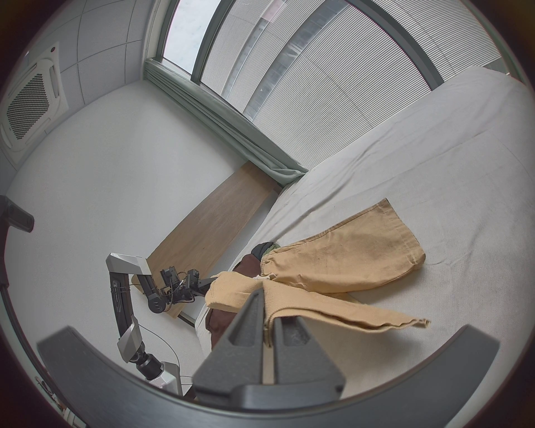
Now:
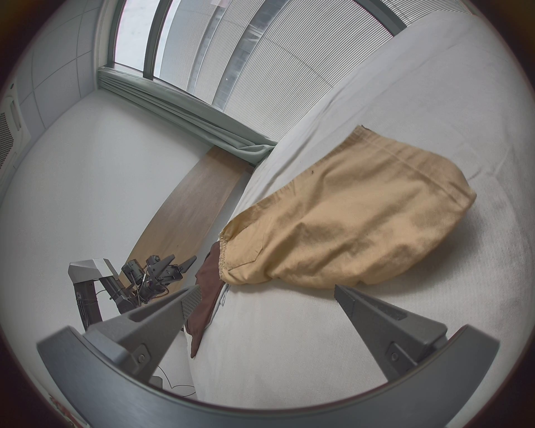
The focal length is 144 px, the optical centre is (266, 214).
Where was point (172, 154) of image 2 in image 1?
[210, 162]
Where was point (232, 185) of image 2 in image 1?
[260, 201]
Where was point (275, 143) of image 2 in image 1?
[306, 170]
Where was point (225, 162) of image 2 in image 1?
[257, 178]
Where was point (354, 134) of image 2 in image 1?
[381, 204]
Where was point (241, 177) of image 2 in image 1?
[269, 195]
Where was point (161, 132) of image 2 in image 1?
[201, 138]
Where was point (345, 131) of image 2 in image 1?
[374, 195]
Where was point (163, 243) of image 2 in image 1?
[191, 244]
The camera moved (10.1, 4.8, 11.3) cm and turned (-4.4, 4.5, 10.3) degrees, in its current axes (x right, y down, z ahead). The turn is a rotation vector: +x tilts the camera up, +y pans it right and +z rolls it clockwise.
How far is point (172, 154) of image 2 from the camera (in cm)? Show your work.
Match in image 1: (210, 162)
Lens distortion: too large to triangulate
Depth ≈ 105.7 cm
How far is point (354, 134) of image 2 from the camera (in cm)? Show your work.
Match in image 1: (381, 204)
Lens distortion: too large to triangulate
Depth ≈ 21.9 cm
